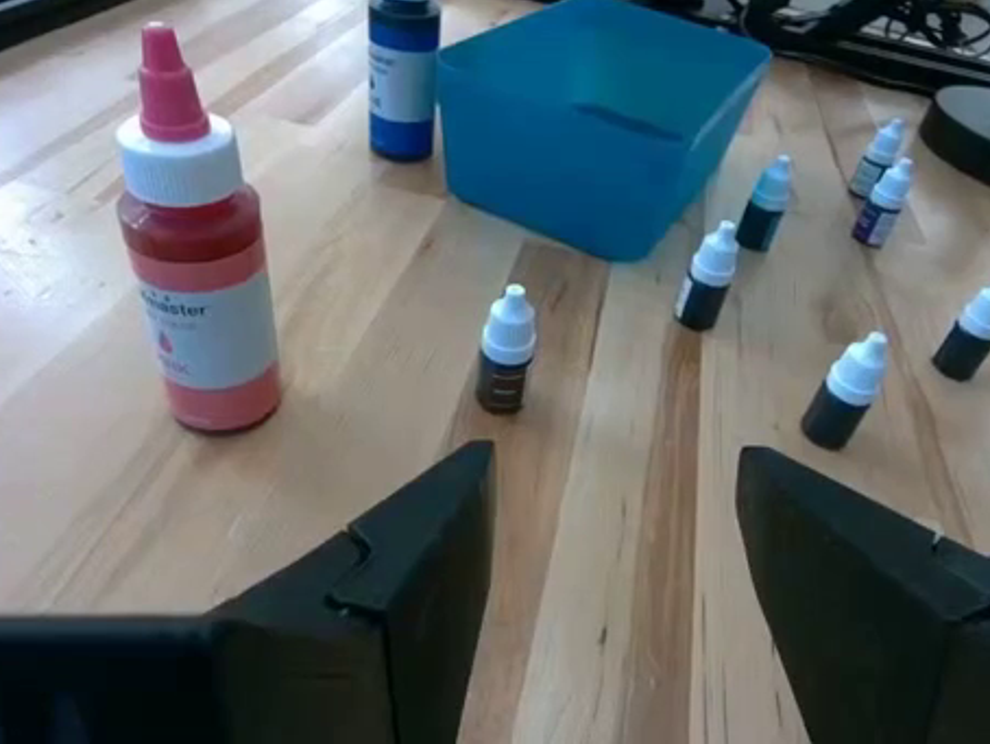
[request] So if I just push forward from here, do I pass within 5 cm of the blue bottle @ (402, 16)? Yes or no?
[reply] no
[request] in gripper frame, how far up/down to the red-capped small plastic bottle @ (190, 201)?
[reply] 3.2 cm up
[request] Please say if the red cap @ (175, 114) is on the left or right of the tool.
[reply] left
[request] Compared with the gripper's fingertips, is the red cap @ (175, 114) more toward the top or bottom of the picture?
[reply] top
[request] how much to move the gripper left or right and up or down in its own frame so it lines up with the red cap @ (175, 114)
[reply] 10.2 cm left; 5.3 cm up
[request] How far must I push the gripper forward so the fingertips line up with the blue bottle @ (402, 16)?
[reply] about 26.6 cm
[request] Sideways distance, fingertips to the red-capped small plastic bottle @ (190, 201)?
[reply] 10.3 cm left
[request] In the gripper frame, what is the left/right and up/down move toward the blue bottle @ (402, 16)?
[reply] 8.7 cm left; 9.3 cm up
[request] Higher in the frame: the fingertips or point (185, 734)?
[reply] the fingertips
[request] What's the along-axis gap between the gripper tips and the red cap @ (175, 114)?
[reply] about 7.8 cm
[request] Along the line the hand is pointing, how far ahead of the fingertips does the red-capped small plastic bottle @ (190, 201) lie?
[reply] about 7.9 cm
